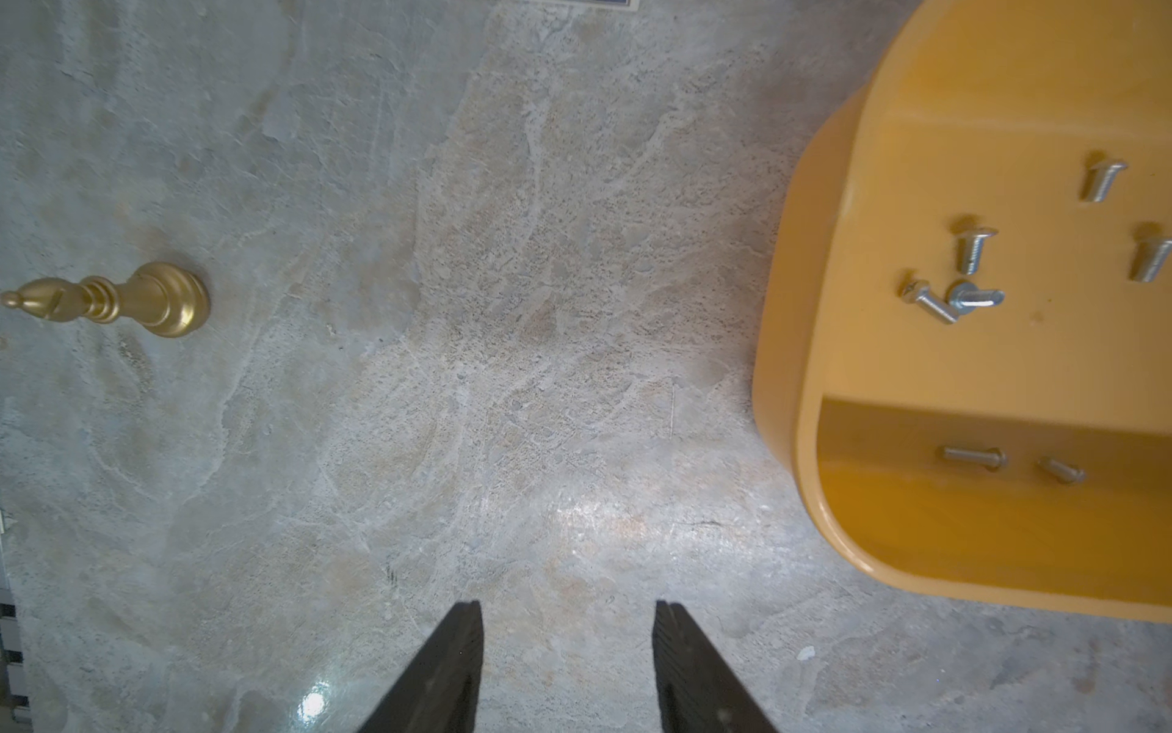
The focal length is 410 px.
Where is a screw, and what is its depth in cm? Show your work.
Location: (917, 294)
Edges: (905, 286), (958, 314)
Size in pixels = √((958 − 905)² + (314 − 286)²) = 60 px
Actual size ≈ 2.5 cm
Depth = focal length × actual size ÷ size in pixels = 410 × 2.5 ÷ 60 = 17.1 cm
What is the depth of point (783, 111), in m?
0.157
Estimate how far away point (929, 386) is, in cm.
17.1
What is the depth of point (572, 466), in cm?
18.7
